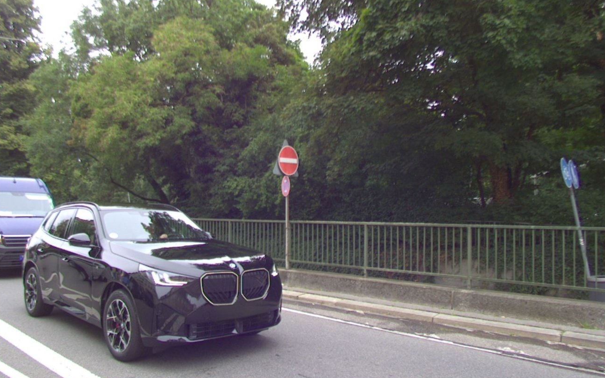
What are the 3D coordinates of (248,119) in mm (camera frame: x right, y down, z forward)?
(-2459, -3060, 21004)

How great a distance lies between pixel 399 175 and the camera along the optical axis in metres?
14.6

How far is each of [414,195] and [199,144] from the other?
29.2 ft

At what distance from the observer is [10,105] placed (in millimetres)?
36161

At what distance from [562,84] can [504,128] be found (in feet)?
5.99

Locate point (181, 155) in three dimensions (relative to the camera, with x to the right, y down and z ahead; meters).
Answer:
(-6.41, -1.72, 24.04)

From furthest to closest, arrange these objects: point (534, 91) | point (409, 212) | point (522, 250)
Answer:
point (409, 212)
point (522, 250)
point (534, 91)

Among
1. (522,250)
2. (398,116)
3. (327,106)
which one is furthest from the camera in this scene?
(398,116)

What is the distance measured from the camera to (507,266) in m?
13.0

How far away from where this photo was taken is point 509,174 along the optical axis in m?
14.3

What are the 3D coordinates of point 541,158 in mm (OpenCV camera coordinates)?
(6146, -758, 12814)

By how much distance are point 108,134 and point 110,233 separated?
12232mm

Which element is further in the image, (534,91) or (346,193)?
(346,193)

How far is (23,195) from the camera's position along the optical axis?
11706 mm

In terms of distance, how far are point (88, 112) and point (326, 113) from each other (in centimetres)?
1507

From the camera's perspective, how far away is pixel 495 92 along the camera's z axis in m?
12.5

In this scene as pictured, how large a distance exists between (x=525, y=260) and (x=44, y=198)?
13.0 m

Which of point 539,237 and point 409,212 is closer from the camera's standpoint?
point 539,237

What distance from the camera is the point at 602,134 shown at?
16659 millimetres

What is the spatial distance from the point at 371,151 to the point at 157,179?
57.0ft

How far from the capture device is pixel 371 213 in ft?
51.4

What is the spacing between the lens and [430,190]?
1497cm

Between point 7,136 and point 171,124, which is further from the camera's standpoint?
point 7,136
